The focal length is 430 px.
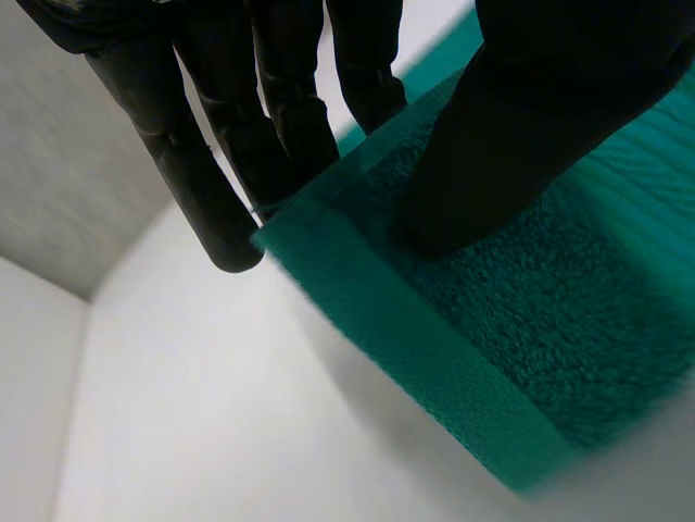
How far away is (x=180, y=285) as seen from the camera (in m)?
0.448

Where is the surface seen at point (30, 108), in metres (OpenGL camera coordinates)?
(-0.398, 0.196, -0.529)

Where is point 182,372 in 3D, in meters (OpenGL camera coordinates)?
(-0.131, -0.085, -0.337)

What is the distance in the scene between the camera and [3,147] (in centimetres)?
53.3

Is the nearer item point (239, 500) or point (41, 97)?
point (239, 500)

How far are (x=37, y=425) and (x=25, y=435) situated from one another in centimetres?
1.7

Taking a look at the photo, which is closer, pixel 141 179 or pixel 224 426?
pixel 224 426

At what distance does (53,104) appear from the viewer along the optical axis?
0.537 meters

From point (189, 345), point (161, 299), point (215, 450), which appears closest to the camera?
point (215, 450)

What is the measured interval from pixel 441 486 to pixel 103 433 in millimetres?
319

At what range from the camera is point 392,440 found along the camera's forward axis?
184 mm

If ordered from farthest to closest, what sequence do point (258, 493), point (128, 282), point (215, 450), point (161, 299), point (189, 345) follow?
point (128, 282)
point (161, 299)
point (189, 345)
point (215, 450)
point (258, 493)

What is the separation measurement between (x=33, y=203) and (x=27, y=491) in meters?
0.386

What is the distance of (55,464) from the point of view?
37.6cm

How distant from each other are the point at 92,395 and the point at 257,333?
0.788 feet

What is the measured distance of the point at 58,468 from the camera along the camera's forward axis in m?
0.375

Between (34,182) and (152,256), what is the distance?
0.610 ft

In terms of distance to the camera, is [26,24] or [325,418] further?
[26,24]

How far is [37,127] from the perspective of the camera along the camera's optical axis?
0.539 metres

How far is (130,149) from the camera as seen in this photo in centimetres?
59.3

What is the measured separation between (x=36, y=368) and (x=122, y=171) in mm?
283

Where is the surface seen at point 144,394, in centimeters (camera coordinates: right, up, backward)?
(-17.1, -10.9, -35.5)

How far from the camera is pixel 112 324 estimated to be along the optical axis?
0.514 m
